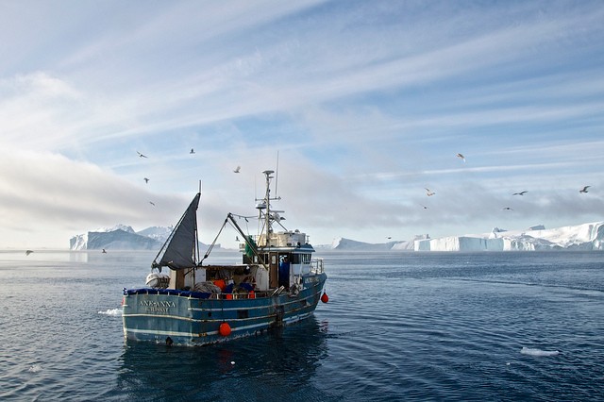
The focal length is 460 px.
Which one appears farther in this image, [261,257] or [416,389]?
[261,257]

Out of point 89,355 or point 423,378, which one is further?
point 89,355

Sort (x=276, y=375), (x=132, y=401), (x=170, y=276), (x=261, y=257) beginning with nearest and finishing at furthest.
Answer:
(x=132, y=401) → (x=276, y=375) → (x=170, y=276) → (x=261, y=257)

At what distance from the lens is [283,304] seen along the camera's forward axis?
37562 millimetres

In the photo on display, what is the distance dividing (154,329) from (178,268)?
4.51m

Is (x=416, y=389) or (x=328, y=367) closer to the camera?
(x=416, y=389)

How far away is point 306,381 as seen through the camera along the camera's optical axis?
942 inches

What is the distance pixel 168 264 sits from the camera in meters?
31.5

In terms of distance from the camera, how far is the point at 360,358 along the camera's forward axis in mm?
28156

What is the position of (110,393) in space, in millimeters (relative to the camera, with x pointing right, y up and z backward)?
(-9240, -9285, -22250)

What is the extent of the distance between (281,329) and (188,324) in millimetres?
10052

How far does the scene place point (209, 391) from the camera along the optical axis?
22516 millimetres

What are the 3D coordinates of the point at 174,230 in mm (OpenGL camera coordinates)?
(-9066, -2108, -32625)

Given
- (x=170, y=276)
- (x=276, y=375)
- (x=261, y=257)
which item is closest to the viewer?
(x=276, y=375)

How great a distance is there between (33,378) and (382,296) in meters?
43.0

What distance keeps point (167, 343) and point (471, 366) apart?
18662mm

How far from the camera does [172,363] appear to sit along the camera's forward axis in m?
26.8

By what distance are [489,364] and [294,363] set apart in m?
11.2

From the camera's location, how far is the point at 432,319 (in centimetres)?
4162

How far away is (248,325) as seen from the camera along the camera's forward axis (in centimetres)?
3322

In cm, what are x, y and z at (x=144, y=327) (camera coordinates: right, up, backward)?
(-1030, -832, -3017)

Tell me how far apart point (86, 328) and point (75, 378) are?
15.4m

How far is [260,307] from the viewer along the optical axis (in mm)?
34406
